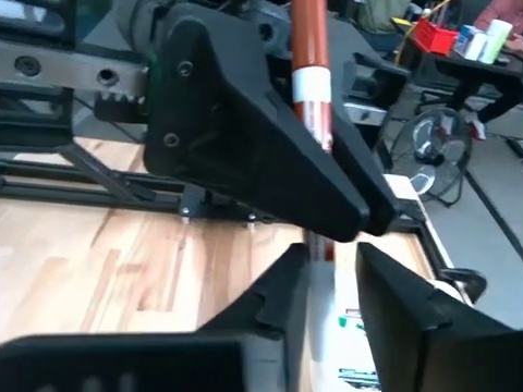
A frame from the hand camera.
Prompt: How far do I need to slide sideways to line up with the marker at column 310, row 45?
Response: left by 0.3 inches

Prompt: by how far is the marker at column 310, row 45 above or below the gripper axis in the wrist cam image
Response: up by 2.4 inches

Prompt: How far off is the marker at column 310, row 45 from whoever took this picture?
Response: approx. 4.2 inches

